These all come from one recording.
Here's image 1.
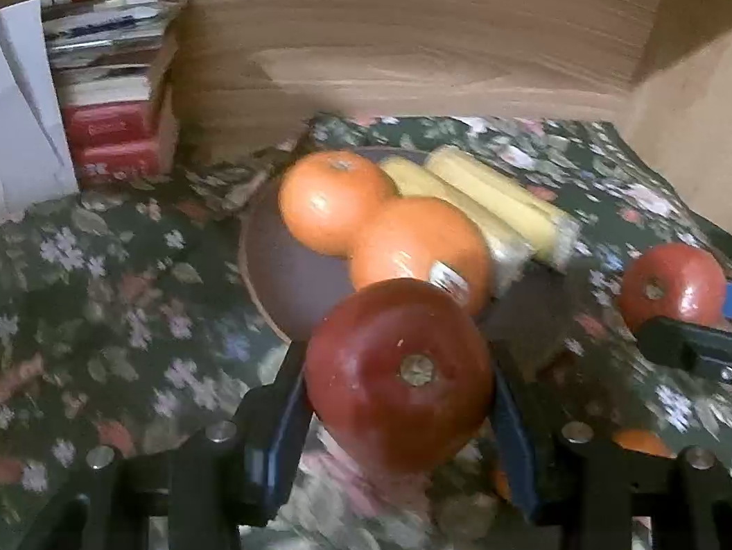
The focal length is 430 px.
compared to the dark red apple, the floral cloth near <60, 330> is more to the left in this shot.
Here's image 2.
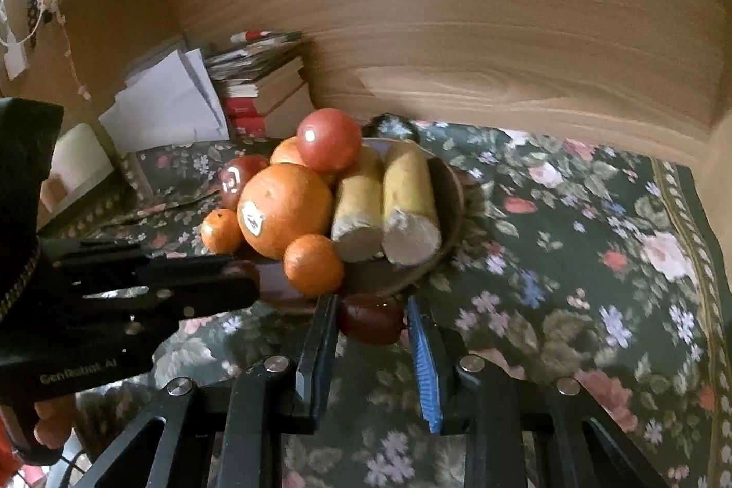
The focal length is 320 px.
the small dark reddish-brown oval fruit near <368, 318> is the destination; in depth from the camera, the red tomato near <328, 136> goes closer
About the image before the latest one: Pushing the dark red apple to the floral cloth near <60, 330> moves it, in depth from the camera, farther
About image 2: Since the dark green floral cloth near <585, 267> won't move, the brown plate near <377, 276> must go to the right in the image to meet it.
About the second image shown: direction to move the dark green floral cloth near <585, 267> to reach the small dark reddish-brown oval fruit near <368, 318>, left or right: left
